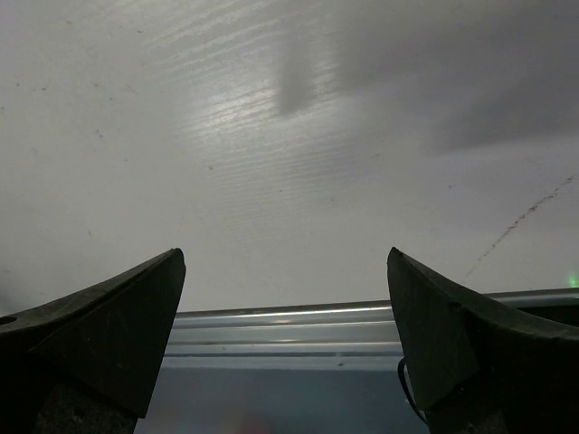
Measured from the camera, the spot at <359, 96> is 170 mm away.
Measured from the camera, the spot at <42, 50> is 192 mm away.
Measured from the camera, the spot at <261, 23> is 158 mm away.
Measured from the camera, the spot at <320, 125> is 184 mm away.
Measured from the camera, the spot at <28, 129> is 233 mm away.
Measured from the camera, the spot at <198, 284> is 305 mm away.
